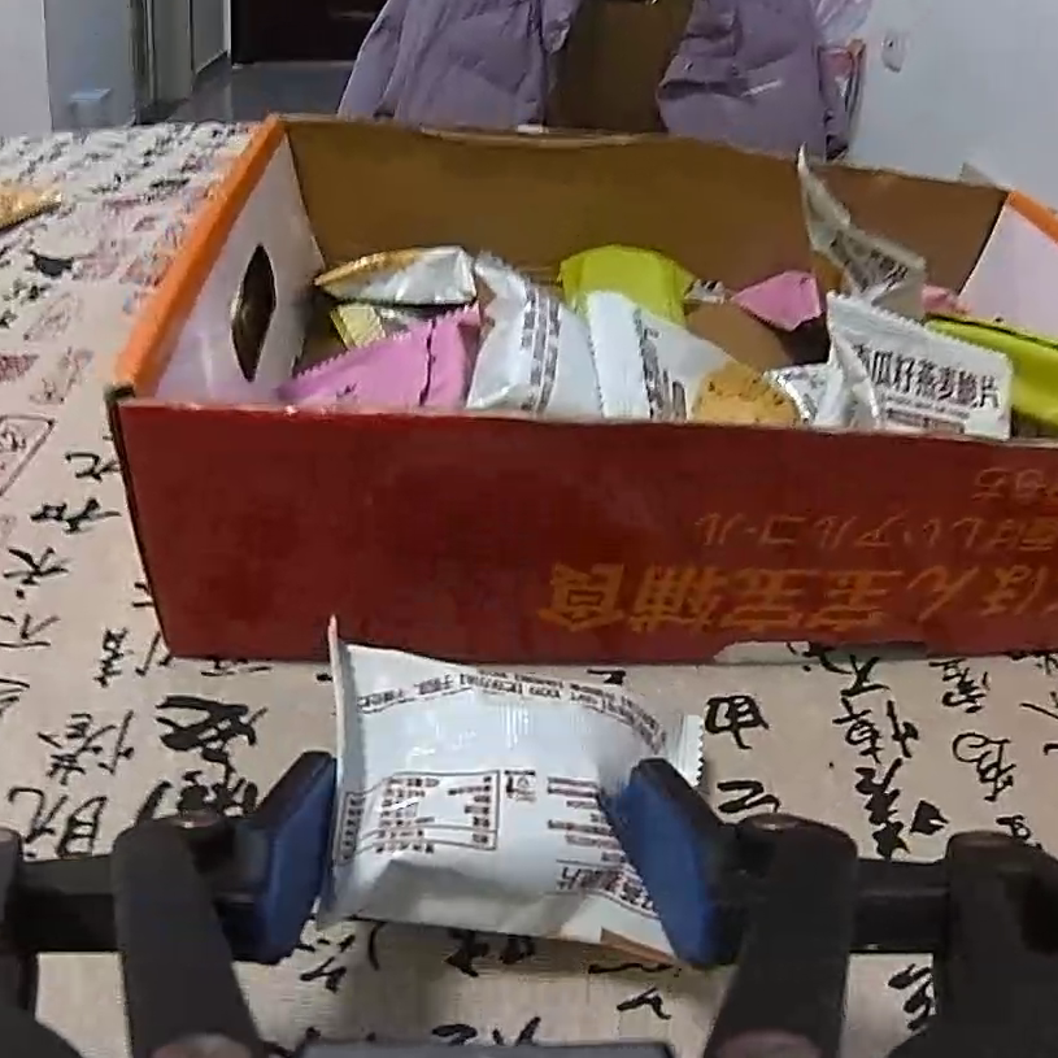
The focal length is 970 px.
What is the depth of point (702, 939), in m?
0.099
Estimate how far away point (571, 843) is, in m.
0.147
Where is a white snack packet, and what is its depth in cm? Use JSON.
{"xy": [479, 779], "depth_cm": 15.2}
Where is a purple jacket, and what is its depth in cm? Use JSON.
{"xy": [465, 42], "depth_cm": 104.5}
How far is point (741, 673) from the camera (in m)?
0.232
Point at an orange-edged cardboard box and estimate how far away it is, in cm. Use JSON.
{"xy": [443, 534], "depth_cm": 19.9}
